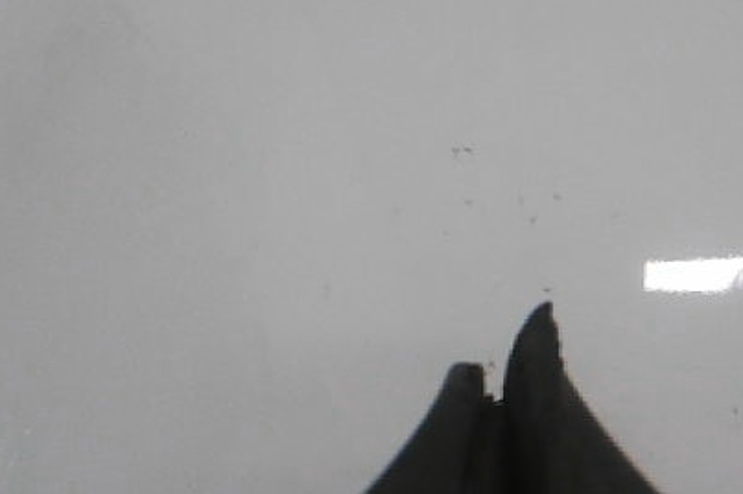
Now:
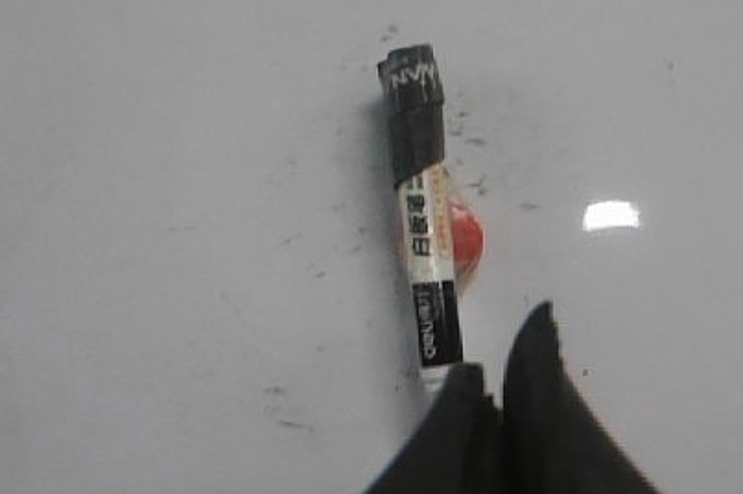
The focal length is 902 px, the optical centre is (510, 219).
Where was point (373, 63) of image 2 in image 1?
hidden
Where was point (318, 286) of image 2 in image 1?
out of view
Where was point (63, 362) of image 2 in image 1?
out of view
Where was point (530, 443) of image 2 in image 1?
on the gripper
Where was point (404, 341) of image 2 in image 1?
out of view
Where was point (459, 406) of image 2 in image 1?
on the gripper
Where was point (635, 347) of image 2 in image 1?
out of view
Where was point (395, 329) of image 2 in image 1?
out of view
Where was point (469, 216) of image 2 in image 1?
out of view
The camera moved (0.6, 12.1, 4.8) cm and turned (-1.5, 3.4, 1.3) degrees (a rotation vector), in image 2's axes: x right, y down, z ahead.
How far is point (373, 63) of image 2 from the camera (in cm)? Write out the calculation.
Match in image 1: hidden, so can't triangulate
Depth by eye ≈ 32.7 cm
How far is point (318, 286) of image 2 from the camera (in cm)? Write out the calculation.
Match in image 1: out of view, so can't triangulate
Depth by eye ≈ 32.2 cm
